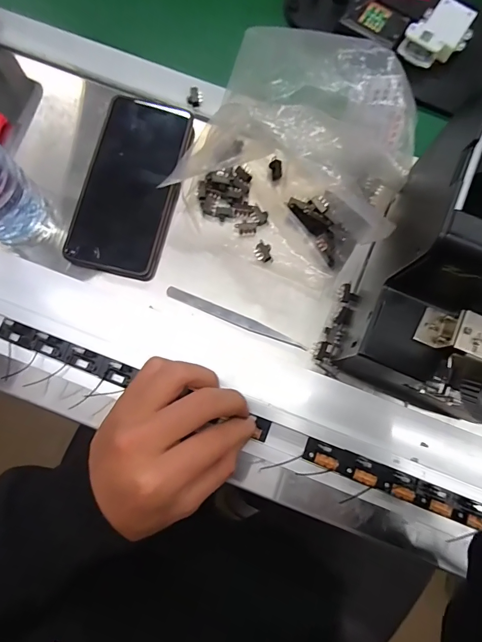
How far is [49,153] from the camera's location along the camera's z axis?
518 mm

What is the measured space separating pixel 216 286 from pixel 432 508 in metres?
0.241

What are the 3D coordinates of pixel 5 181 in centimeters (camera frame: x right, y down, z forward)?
(-18.7, -11.1, 30.3)

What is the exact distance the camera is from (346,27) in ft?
1.213

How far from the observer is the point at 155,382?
0.244 m

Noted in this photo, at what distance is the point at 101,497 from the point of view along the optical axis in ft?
0.733

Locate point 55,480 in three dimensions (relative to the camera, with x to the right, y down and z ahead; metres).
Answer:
(-0.131, 0.113, 0.269)

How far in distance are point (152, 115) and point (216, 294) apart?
0.589ft

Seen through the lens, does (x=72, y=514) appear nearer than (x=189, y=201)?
Yes

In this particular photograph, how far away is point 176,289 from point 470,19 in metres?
0.381

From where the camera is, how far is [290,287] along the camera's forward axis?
1.123 feet

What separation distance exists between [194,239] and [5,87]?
29.1 cm

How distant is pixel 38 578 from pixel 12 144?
1.502ft

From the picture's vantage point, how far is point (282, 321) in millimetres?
337

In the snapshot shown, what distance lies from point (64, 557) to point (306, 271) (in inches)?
11.20

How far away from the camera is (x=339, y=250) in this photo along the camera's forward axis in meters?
0.339

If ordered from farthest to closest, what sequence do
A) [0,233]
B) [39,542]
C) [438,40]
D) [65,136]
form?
[65,136]
[438,40]
[0,233]
[39,542]

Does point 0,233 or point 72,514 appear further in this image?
point 0,233

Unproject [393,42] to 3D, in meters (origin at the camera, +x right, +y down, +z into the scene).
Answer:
(0.148, -0.269, 0.368)

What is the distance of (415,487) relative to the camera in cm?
28.4

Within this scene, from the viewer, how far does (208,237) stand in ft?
1.144

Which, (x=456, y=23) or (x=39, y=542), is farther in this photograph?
(x=456, y=23)

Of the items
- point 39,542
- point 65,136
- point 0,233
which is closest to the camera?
point 39,542
